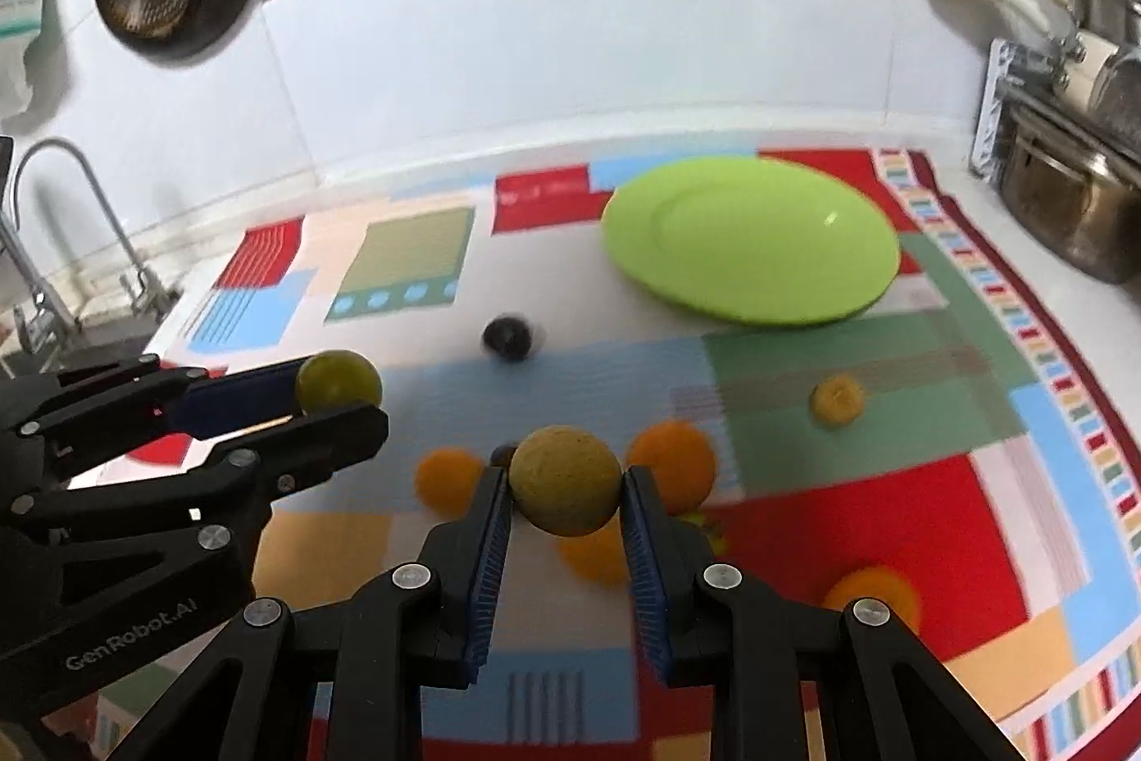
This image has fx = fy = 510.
Question: Thinking about the green plate at (x=755, y=241), would the small yellow fruit at (x=564, y=475) need to go farther away from the camera or closer to the camera to end up in the same spot?
A. closer B. farther
Answer: B

Question: If the robot picked up the green plate at (x=755, y=241) and carried it over to the small yellow fruit at (x=564, y=475), would it move up or down in the image?
A. up B. down
Answer: B

Question: Which way across the photo must the green plate at (x=755, y=241) be dragged so that it reaches the small yellow fruit at (x=564, y=475)? Choose right or left.
A. right B. left
Answer: B

Question: quick depth q: does the orange at (x=673, y=448) need to go farther from the cam or closer to the cam to get to the small yellow fruit at (x=564, y=475)?
A. closer B. farther
Answer: A

Question: The direction from the green plate at (x=755, y=241) to the orange at (x=673, y=448) in the image: down or up?
A. up B. down
Answer: B

